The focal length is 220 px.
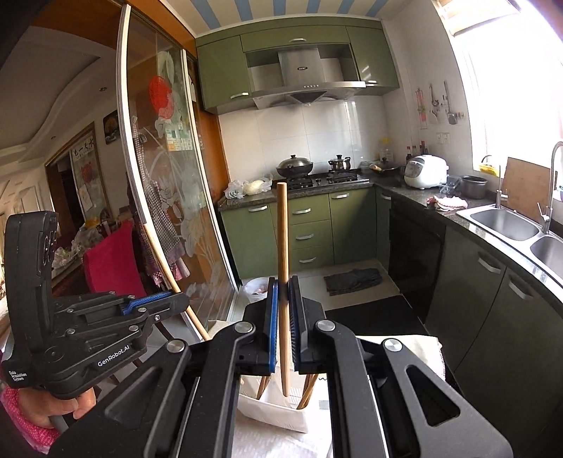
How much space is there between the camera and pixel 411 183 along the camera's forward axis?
48.33 inches

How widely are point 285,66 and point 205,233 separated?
1.53 meters

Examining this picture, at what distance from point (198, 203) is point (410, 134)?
182.6 centimetres

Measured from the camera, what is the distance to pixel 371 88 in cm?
148.3

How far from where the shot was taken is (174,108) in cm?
106.7

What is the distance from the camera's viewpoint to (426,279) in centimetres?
99.7

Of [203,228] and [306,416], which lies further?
[203,228]

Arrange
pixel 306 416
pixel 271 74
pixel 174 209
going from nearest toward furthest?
1. pixel 306 416
2. pixel 174 209
3. pixel 271 74

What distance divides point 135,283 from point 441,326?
1725mm

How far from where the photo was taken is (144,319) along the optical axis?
4.93 inches

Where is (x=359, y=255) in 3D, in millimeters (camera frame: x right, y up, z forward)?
(706, -205, 1830)

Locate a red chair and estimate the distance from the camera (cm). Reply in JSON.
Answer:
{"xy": [113, 264], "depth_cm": 82.0}

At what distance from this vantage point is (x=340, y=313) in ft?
4.67

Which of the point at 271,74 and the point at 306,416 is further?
the point at 271,74

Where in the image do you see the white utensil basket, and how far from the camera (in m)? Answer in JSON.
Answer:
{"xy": [278, 412], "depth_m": 0.212}

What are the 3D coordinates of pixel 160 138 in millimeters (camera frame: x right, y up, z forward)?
(-622, 493, 939)

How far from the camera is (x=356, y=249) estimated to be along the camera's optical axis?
1802mm

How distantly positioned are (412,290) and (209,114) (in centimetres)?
215.4

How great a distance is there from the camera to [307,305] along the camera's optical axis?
0.10 m
